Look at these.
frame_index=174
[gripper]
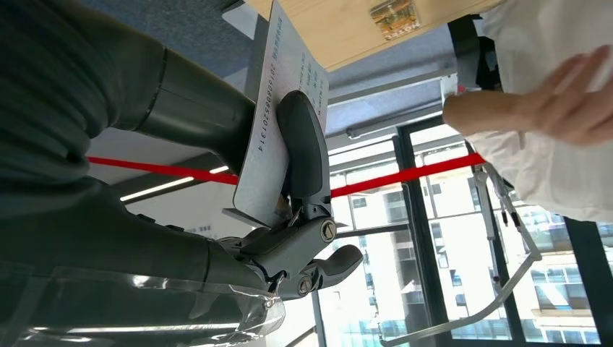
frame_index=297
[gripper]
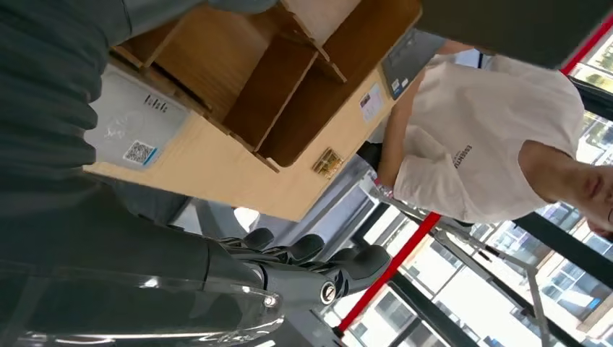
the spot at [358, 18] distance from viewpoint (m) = 0.29
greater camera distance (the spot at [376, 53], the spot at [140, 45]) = spot at [376, 53]
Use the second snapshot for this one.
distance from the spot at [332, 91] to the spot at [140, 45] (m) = 0.16
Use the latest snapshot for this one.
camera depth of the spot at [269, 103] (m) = 0.27
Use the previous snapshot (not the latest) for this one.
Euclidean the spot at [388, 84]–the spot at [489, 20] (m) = 1.61
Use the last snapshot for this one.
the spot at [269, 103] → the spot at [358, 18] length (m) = 0.12
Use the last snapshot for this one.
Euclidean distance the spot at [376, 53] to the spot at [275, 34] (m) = 0.09
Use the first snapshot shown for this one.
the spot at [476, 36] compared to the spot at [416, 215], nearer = spot at [476, 36]
